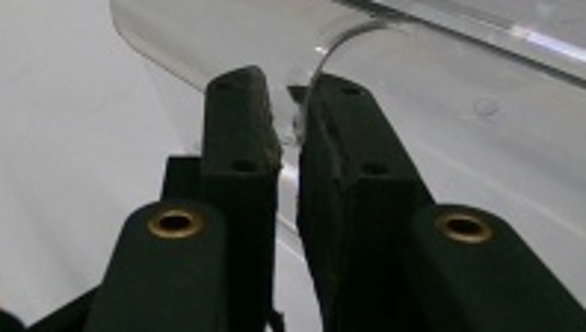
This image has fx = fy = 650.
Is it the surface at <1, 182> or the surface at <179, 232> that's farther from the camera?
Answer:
The surface at <1, 182>
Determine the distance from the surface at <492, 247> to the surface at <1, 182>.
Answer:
0.212 metres
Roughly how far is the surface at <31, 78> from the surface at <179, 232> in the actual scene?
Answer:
0.243 metres
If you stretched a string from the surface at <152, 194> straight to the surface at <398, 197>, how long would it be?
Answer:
0.158 metres
